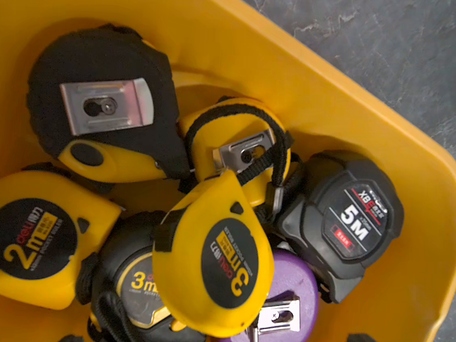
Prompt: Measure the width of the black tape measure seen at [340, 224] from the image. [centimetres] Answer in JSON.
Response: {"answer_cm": 6.0}

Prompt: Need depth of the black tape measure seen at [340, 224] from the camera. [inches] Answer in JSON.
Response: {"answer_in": 6.0}

